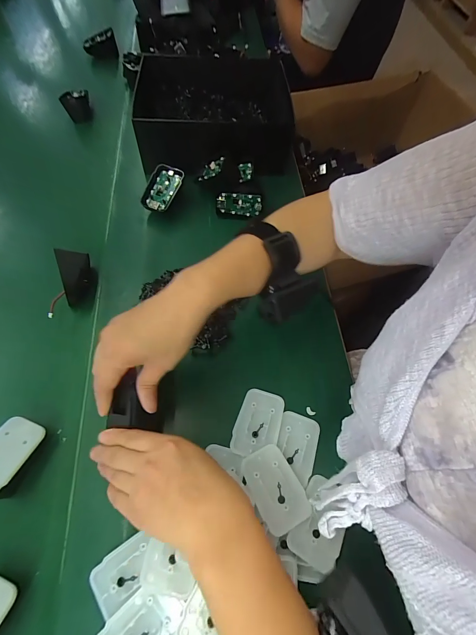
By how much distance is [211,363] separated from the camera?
0.367 m

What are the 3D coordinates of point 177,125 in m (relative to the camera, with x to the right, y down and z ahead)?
(-0.083, -0.262, 0.423)

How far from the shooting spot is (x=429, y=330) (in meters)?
0.188

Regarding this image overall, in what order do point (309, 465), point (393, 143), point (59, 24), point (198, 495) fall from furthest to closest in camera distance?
point (59, 24)
point (393, 143)
point (309, 465)
point (198, 495)

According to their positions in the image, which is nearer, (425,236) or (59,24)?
(425,236)

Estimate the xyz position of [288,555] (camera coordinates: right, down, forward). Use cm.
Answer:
(4.4, 20.8, 27.1)

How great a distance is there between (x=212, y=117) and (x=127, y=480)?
54.1cm

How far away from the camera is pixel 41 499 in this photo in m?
0.297

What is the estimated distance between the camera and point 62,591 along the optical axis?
26.0 cm

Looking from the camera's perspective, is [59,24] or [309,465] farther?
[59,24]

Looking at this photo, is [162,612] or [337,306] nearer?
[162,612]

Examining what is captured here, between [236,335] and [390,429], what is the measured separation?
0.215 m

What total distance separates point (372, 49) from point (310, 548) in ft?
3.235

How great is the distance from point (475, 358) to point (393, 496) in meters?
0.088

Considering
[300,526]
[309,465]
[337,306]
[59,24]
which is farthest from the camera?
[59,24]

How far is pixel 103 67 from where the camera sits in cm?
63.1

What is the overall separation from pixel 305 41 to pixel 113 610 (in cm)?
95.3

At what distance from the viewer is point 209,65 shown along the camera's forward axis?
53.7 centimetres

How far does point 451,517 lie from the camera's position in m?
0.156

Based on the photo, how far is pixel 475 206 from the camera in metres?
0.205

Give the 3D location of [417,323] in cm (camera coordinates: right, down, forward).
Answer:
(11.8, 0.4, 20.3)

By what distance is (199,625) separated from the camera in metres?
0.238

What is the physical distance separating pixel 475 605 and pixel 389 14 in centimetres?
97.6
